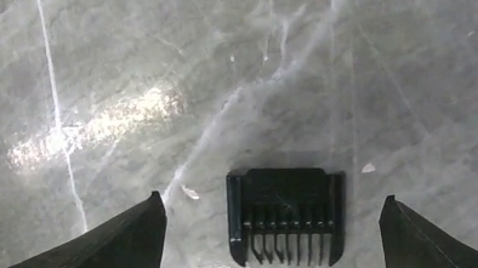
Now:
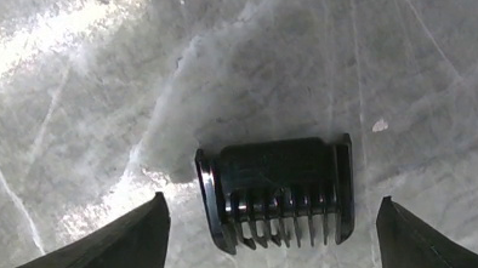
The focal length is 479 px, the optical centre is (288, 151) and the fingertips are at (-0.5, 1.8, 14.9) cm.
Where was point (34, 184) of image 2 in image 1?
[95, 190]
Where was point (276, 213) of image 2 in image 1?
[283, 229]
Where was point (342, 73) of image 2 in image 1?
[342, 124]
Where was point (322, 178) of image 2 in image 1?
[322, 202]
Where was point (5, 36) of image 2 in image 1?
[105, 74]
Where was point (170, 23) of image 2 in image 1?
[223, 76]
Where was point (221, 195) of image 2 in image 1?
[242, 209]
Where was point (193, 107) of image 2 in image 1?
[229, 139]
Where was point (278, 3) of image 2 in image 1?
[300, 69]
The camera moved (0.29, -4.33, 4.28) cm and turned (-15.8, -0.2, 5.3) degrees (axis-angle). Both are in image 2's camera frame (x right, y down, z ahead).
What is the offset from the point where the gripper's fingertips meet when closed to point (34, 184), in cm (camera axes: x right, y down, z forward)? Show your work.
Match in image 1: (95, 190)
Lens distortion: small
With the camera's turn undone = (95, 190) rotated by (15.8, 0.2, -5.3) degrees = (93, 75)
Disparity in y = 75 - 184 = -109 px
Pixels from centre = 75 - 151 = -76 px
Depth = (focal length × move down - pixels from centre × move ahead) / disparity = (479 × (-4.33) - (-76) × 4.28) / (-109) = (-2074.07 - (-325.28)) / (-109) = -1748.79 / (-109) = 16.0 cm
Right of the camera = (x - centre x) × depth / focal length = (34 - 288) × 16.0 / 479 = -8.5 cm
Down from the camera = (y - centre y) × depth / focal length = (184 - 151) × 16.0 / 479 = 1.1 cm
Offset = (right, down, depth) - fingertips = (-8.5, 1.1, 16.0) - (-0.5, 1.8, 14.9) = (-8.0, -0.7, 1.1) cm
Is that point where the fingertips would close? no
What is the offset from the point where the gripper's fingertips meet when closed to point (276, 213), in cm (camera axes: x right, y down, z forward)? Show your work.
Match in image 1: (283, 229)
Lens distortion: small
With the camera's turn undone = (283, 229) rotated by (15.8, 0.2, -5.3) degrees = (286, 96)
Disparity in y = 96 - 213 = -117 px
Pixels from centre = 96 - 151 = -55 px
Depth = (focal length × move down - pixels from centre × move ahead) / disparity = (479 × (-4.33) - (-55) × 4.28) / (-117) = (-2074.07 - (-235.4)) / (-117) = -1838.67 / (-117) = 15.7 cm
Right of the camera = (x - centre x) × depth / focal length = (276 - 288) × 15.7 / 479 = -0.4 cm
Down from the camera = (y - centre y) × depth / focal length = (213 - 151) × 15.7 / 479 = 2.0 cm
Offset = (right, down, depth) - fingertips = (-0.4, 2.0, 15.7) - (-0.5, 1.8, 14.9) = (0.1, 0.2, 0.8) cm
Is that point where the fingertips would close? yes
